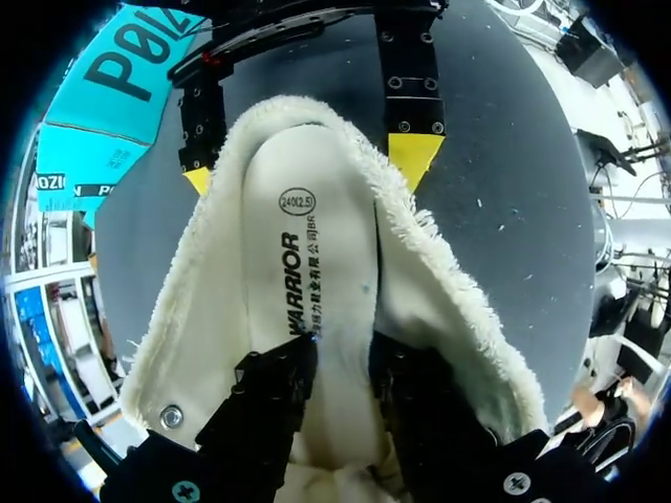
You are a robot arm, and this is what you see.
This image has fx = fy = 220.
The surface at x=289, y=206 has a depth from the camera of 8.8 cm.
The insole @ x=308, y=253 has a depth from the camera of 9.0 cm.
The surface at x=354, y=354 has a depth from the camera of 9.0 cm.
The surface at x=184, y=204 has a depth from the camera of 12.7 cm.
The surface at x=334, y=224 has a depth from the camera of 8.7 cm.
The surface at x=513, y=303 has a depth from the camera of 9.6 cm.
